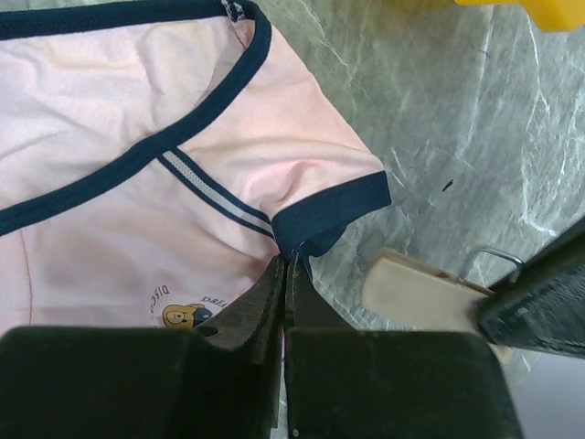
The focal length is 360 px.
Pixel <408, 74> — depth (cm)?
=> approximately 20 cm
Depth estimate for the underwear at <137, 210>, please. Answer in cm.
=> approximately 15 cm
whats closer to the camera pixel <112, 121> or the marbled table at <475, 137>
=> pixel <112, 121>
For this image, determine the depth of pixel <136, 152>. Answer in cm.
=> approximately 14 cm
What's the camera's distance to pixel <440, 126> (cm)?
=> approximately 22 cm
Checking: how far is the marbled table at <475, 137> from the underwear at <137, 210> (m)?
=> approximately 0.22 m
